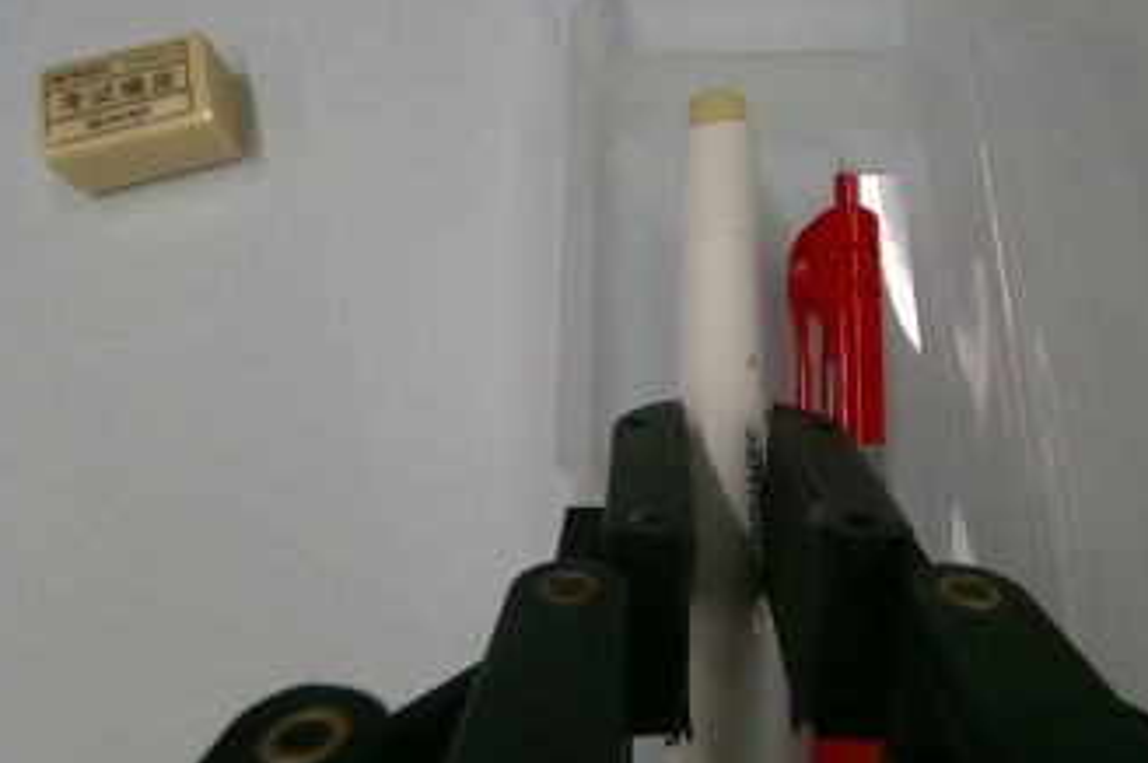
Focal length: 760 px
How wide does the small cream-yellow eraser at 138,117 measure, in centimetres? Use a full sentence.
The physical width of the small cream-yellow eraser at 138,117 comes out to 2.4cm.

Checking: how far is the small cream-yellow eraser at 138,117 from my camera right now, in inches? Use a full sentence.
The range from the camera to the small cream-yellow eraser at 138,117 is 5.6in.

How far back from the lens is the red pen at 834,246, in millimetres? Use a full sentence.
The red pen at 834,246 lies at roughly 133mm from the camera.

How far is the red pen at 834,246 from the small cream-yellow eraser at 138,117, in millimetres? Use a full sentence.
The small cream-yellow eraser at 138,117 lies at a distance from the red pen at 834,246 of about 132mm.

